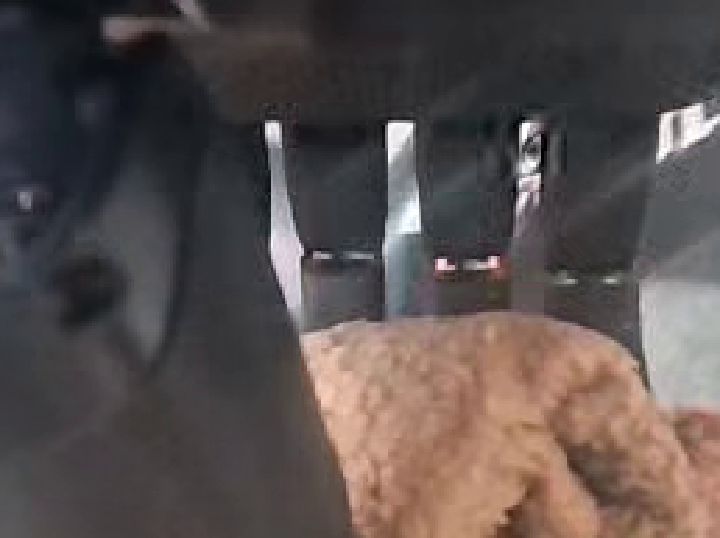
Input: Estimate how far point (54,171) lies from point (291,151) in the physical scene. A rough figure will do. Tell me briefly.
Output: About 8 cm.
Input: How far are point (718,433) and point (573,182) from each other? A rough figure will do. Tell me briefly.
Output: Close to 4 cm.
Input: In three-dimensional space, how far apart are point (258,522) and point (90,355)? A rough figure will do. Tell me briefly.
Output: Roughly 2 cm.
Input: Which is the far one, point (291,151) or point (266,455)? Tell me briefly.
Output: That's point (291,151).
Input: Estimate depth: point (258,522). A rough figure will do. Tell me briefly.
Output: I'd estimate 7 cm.
Input: Which sits closer to the camera, point (54,171) or point (573,182), in this frame? Tell me briefly.
Output: It's point (54,171).
Input: For point (90,355) and point (718,433), which is farther from the camera? Tell me briefly.
Output: My answer is point (718,433).
